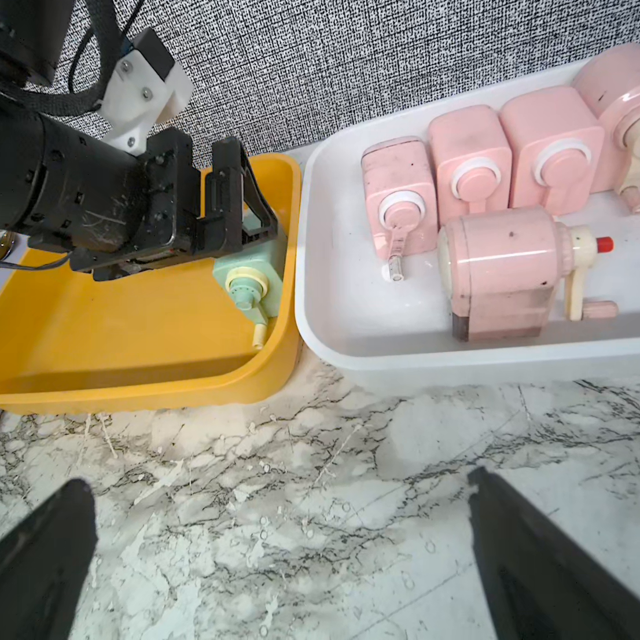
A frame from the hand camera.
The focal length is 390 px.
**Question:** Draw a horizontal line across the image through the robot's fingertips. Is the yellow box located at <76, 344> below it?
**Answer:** No.

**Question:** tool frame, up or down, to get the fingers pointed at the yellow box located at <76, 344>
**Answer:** The gripper should go down.

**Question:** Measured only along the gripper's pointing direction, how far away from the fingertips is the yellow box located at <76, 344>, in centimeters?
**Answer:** That'd be 32.2 centimeters.

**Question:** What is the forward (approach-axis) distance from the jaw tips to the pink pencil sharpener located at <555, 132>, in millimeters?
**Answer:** Around 235 millimeters forward.

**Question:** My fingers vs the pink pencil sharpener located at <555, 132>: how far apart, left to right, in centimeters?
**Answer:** Estimate: 19.6 centimeters right.

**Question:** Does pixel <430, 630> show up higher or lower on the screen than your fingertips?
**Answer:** Pixel <430, 630> is lower in the image.

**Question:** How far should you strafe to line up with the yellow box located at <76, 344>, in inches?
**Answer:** Looks like 9.8 inches left.

